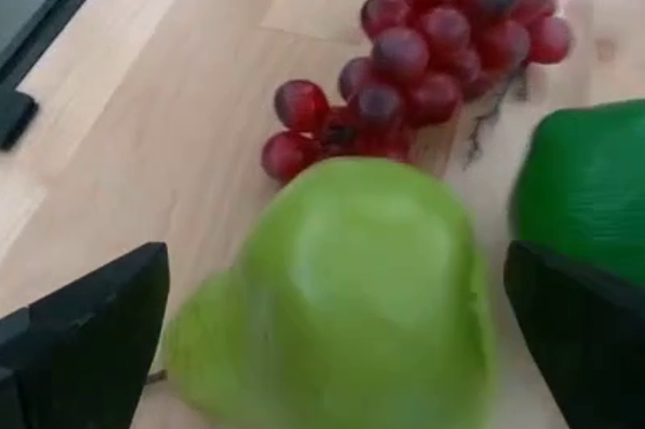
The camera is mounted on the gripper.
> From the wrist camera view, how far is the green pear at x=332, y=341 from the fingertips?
0.6 in.
